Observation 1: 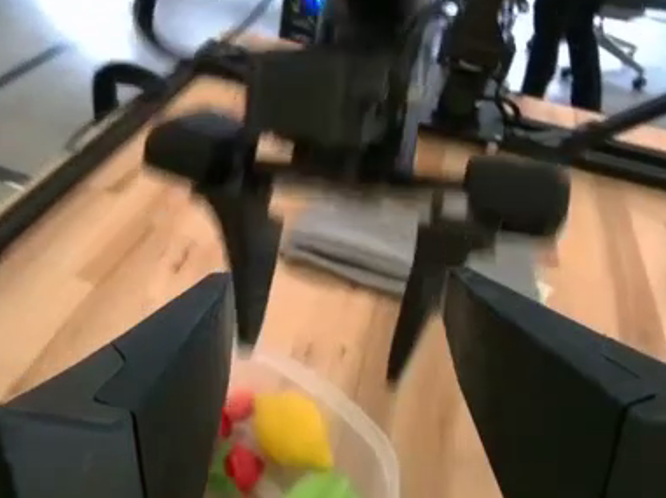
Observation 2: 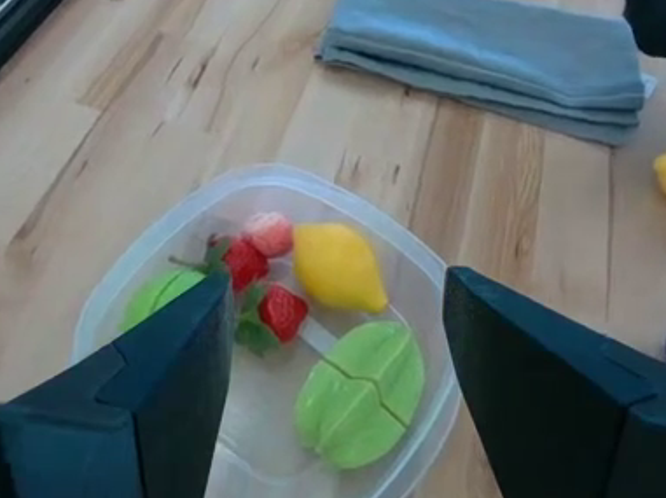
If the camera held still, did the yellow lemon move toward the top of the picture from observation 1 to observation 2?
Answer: yes
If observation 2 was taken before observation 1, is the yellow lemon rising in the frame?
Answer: no
